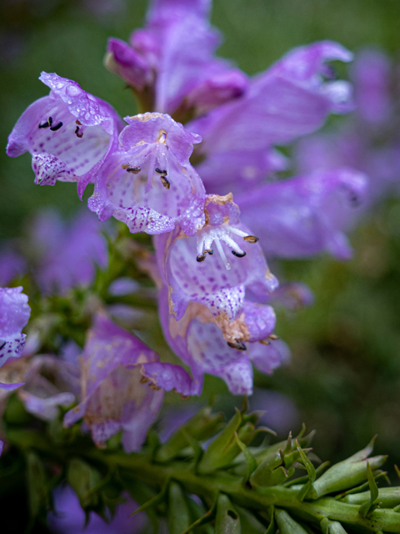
Range to the curved flower tube near column 65, row 134 (inches)? Tell me briefly.
3.4in.
How far off is the deep violet flower near column 269, row 118 from whoever took this picture (inches)? Tell me briefly.
About 4.1in from the camera.
What would you say the width of the spotted flower petal near column 119, row 385 is (inches)? Tell me briefly.
0.5in
the curved flower tube near column 65, row 134, width
[inches] Tell me briefly.
Something like 0.4in.
